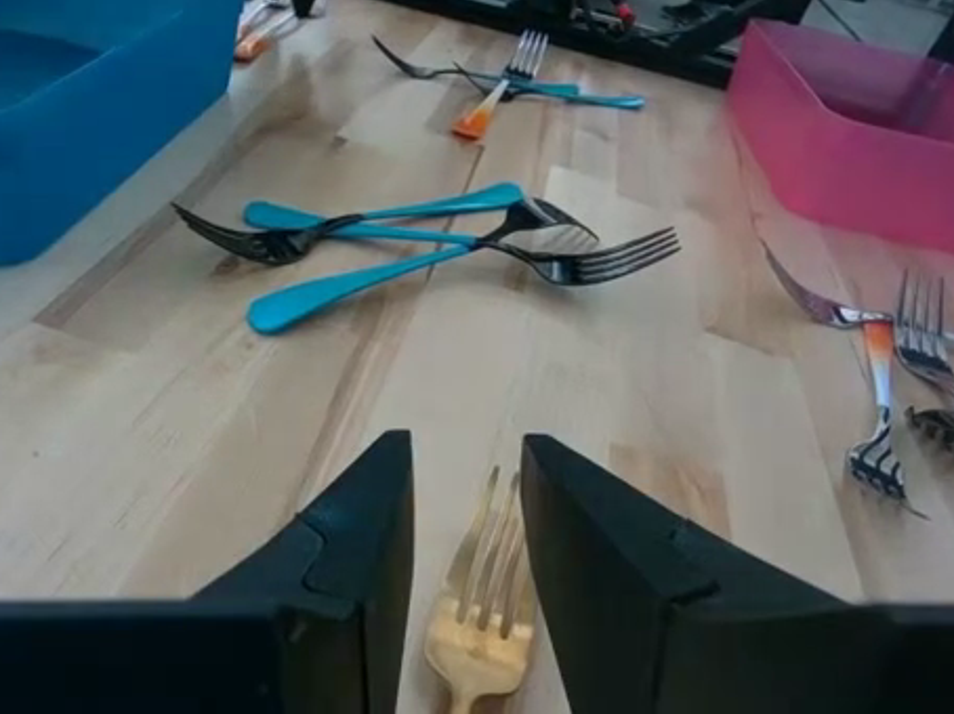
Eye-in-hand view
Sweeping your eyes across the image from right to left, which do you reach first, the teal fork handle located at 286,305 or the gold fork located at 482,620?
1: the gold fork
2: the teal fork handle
1
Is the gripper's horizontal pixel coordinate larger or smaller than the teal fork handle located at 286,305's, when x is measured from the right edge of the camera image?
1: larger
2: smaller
2
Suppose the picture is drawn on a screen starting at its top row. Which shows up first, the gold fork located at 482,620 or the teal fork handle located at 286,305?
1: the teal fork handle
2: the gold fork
1
